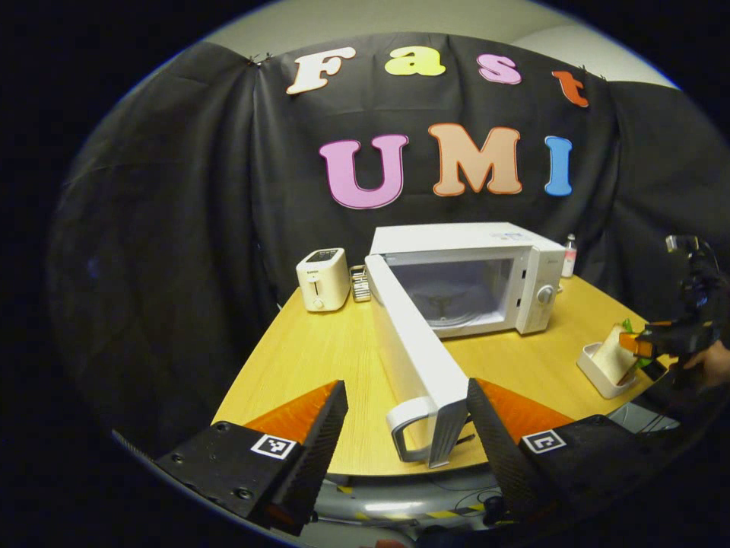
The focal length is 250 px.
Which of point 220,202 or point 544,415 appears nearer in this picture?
point 544,415

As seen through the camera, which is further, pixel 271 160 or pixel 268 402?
pixel 271 160

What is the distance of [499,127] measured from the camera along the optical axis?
609 millimetres

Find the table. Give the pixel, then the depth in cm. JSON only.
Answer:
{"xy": [312, 358], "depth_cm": 49.5}

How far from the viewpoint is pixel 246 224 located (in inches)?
31.47

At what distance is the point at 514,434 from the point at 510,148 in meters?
0.929

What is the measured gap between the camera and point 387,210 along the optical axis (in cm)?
80.3

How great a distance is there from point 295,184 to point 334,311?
1.711ft

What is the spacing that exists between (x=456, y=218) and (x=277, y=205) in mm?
646

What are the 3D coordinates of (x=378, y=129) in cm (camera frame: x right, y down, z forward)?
(2.2, -55.5, 68.6)

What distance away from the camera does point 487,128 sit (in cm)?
62.1

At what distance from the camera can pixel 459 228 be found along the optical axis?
0.538 m

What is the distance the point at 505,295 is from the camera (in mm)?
452

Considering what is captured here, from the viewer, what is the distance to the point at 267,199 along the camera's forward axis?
2.649ft

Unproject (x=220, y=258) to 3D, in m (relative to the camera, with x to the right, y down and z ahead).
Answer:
(-0.480, -0.060, 0.700)

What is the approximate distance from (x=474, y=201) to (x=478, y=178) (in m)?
0.095

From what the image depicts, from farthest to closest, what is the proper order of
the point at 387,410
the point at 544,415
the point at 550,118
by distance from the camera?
the point at 550,118
the point at 387,410
the point at 544,415

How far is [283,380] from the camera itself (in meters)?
0.429
